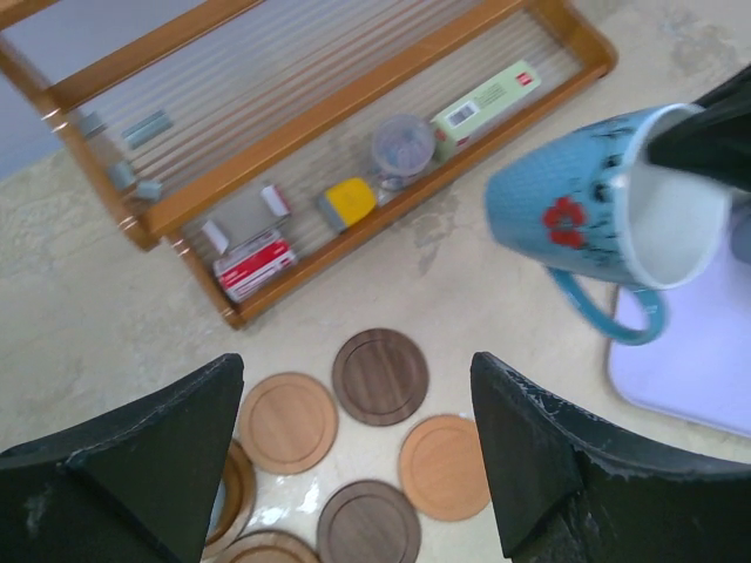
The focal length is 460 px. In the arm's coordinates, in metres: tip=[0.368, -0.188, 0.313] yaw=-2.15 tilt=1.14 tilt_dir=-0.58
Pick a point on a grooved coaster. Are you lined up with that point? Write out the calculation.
Grooved coaster: at (379, 366)
Going straight down, the gripper lands at: (371, 405)
Error right in the picture ≈ 0.007 m
Error up in the picture ≈ 0.035 m
Picture right, in the arm's axes = (cos(yaw), sin(yaw)) = (cos(-2.15), sin(-2.15)) = (-0.547, -0.837)
Picture up, in the arm's axes = (-sin(yaw), cos(yaw)) = (0.837, -0.547)
Move = error right × picture right + error up × picture up = 0.007 × (-0.547, -0.837) + 0.035 × (0.837, -0.547) = (0.025, -0.025) m
New position = tip + move = (0.368, -0.188) + (0.025, -0.025) = (0.393, -0.213) m
Length of the move = √(0.025² + (-0.025)²) = 0.035 m
Lined up (within 0.02 m)? 0.035 ≥ 0.02, so no
